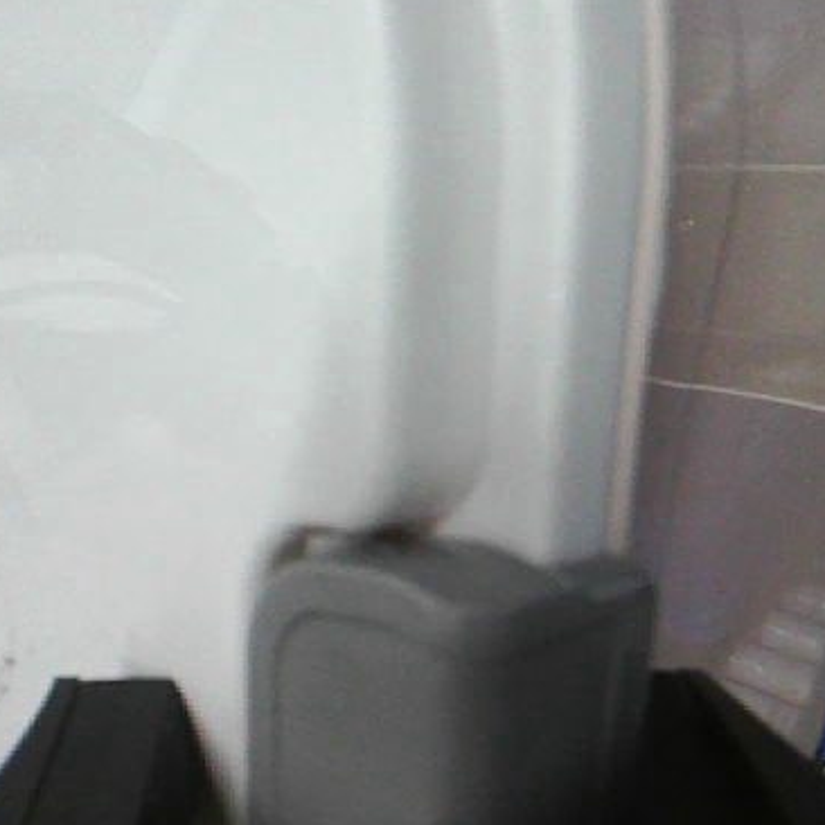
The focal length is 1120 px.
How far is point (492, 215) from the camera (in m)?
0.082
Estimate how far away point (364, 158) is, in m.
0.081
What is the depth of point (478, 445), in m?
0.086
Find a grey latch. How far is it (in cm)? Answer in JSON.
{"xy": [447, 690], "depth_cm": 7.6}
